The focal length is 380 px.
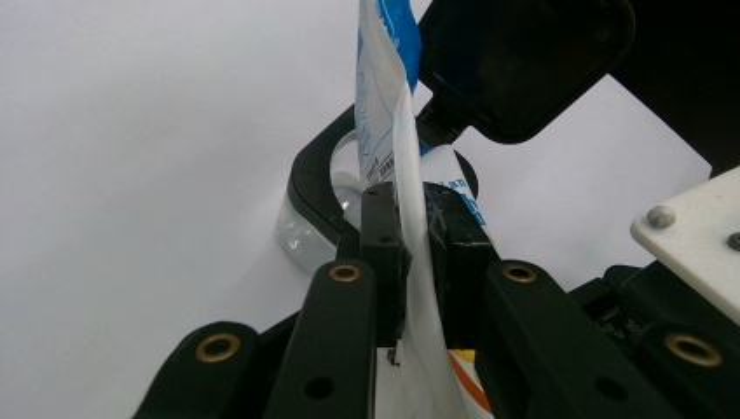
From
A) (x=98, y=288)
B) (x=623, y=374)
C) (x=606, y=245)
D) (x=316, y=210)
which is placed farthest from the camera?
(x=606, y=245)

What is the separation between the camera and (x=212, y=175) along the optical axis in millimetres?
227

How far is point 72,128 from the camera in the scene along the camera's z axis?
212 mm

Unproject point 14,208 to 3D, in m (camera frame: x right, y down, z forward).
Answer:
(-0.179, -0.001, 0.189)

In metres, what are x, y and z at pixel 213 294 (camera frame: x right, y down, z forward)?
(-0.084, 0.045, 0.203)

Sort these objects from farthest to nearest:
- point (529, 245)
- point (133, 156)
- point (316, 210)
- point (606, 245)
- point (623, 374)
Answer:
point (606, 245)
point (529, 245)
point (133, 156)
point (316, 210)
point (623, 374)

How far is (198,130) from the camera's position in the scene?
235 mm

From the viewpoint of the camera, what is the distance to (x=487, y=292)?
7.3cm

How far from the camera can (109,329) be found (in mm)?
183

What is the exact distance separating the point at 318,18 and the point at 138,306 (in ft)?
0.795

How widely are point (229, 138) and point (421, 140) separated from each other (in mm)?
128

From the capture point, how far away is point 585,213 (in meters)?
0.313

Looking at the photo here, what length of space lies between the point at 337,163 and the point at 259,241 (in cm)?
8.2

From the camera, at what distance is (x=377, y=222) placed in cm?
8.9

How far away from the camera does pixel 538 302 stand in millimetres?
64

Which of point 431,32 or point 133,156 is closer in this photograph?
point 431,32

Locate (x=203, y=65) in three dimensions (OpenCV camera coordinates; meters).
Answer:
(-0.112, -0.097, 0.253)

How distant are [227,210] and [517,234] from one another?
0.204 meters

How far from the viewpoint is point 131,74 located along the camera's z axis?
0.235m

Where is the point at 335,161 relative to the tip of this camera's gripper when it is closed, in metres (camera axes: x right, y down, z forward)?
(-0.025, -0.023, 0.057)

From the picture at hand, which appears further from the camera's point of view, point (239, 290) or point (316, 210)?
point (239, 290)

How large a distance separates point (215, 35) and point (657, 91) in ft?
1.863

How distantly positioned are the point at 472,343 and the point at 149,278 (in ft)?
0.580

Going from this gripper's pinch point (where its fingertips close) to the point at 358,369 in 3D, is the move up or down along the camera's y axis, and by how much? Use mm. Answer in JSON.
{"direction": "down", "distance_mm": 20}

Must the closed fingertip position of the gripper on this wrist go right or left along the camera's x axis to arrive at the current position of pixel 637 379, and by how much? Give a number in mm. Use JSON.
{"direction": "right", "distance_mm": 25}

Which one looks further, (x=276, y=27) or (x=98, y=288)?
(x=276, y=27)

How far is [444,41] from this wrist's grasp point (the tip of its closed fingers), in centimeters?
9.9
